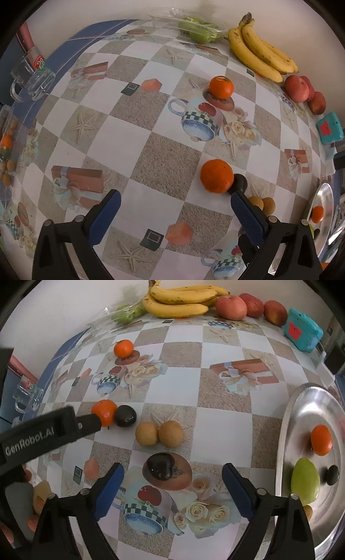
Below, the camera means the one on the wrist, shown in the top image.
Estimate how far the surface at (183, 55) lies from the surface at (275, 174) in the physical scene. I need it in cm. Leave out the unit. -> 26.5
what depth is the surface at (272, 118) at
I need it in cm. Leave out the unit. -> 18.8
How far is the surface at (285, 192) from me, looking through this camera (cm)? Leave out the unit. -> 15.6
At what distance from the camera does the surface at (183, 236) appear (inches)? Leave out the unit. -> 5.1
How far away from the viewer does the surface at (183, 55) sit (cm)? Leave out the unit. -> 20.4
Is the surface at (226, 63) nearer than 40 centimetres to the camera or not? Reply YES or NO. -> YES.
